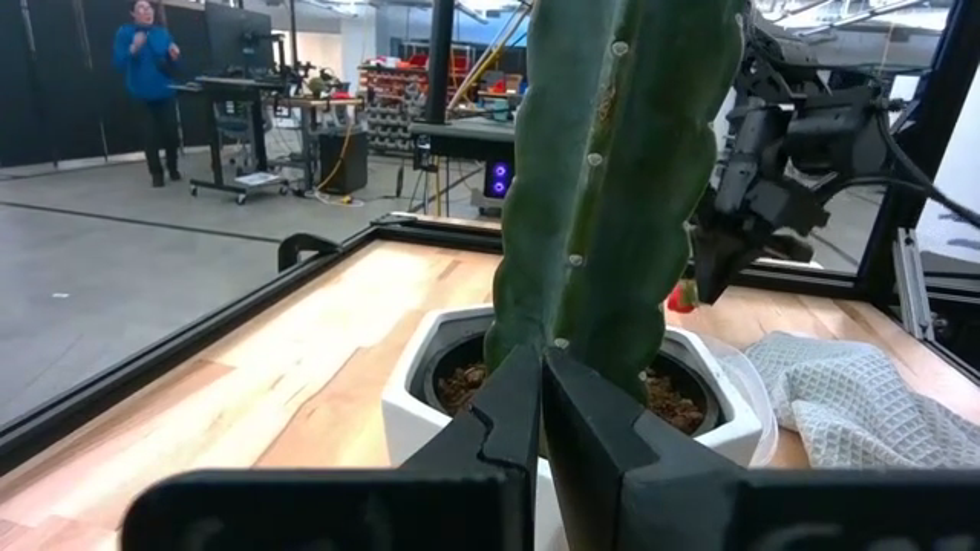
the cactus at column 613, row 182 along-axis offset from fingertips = 2.1 in
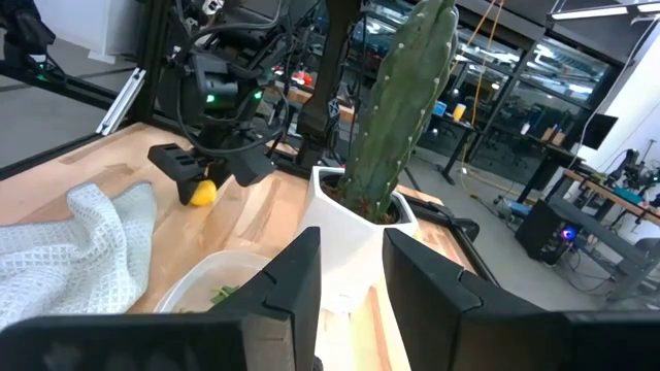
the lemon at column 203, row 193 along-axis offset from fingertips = 14.0 in
